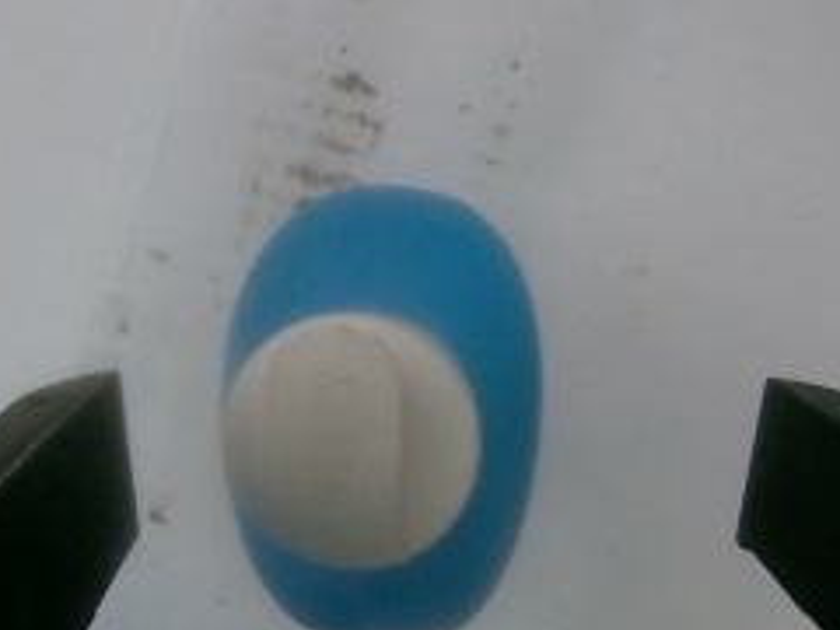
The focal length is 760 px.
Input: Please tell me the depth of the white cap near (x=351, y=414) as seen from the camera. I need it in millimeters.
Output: Around 84 mm
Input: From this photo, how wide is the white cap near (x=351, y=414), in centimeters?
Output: Around 3.0 cm
